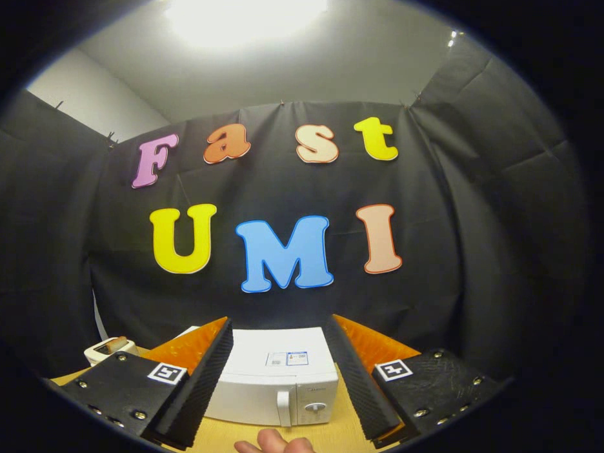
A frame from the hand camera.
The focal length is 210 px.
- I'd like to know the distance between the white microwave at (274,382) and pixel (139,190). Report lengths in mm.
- ~995 millimetres
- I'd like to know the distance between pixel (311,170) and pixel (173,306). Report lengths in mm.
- ~831 millimetres
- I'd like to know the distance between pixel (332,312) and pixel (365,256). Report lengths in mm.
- ~256 millimetres
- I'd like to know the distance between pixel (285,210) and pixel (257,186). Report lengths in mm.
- ~155 millimetres
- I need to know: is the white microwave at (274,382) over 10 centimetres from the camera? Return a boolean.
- true
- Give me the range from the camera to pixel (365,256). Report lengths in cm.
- ~72.4 centimetres
